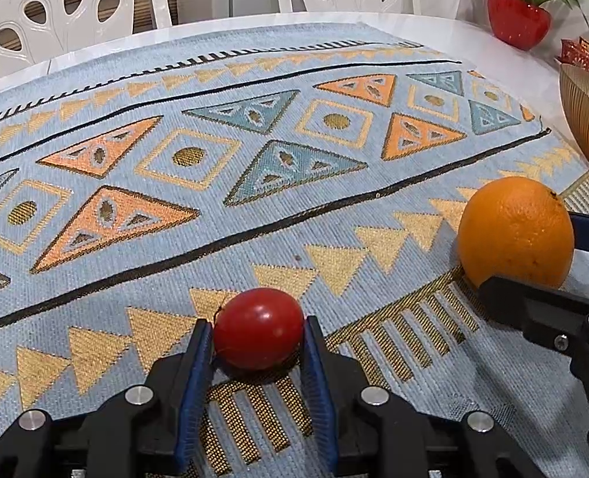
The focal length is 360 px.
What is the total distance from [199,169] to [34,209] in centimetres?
9.6

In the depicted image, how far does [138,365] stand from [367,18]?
595 millimetres

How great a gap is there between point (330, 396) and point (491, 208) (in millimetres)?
104

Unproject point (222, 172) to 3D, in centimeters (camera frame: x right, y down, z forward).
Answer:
(-3.8, -3.5, 18.5)

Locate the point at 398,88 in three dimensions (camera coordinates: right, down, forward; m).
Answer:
(0.088, -0.123, 0.270)

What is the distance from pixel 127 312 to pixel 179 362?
52mm

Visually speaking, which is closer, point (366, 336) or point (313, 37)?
point (366, 336)

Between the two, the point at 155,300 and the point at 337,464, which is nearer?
the point at 337,464

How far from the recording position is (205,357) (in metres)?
0.100

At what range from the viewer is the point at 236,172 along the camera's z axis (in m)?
0.187

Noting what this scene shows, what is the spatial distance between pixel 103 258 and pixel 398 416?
5.28 inches

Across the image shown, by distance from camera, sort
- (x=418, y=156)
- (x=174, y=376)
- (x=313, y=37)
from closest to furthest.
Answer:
(x=174, y=376)
(x=418, y=156)
(x=313, y=37)

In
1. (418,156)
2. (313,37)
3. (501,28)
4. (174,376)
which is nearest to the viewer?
(174,376)

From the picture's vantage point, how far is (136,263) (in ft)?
0.474

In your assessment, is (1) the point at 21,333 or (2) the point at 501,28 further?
(2) the point at 501,28

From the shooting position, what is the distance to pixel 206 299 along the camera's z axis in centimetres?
13.8

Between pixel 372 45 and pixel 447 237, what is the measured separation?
0.266 metres

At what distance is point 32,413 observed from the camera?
57 millimetres

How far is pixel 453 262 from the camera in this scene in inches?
6.45

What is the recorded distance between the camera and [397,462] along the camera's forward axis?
5.8cm

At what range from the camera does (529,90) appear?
0.392 meters

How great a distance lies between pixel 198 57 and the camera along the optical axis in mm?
291

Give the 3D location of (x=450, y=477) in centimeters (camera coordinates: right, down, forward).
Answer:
(3.9, 5.5, 6.5)
